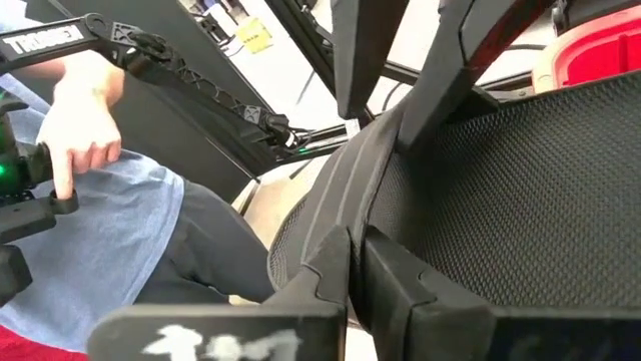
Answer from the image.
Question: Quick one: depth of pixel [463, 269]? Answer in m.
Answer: 0.121 m

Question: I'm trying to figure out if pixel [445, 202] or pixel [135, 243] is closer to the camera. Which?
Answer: pixel [445, 202]

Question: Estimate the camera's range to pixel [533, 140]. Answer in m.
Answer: 0.124 m

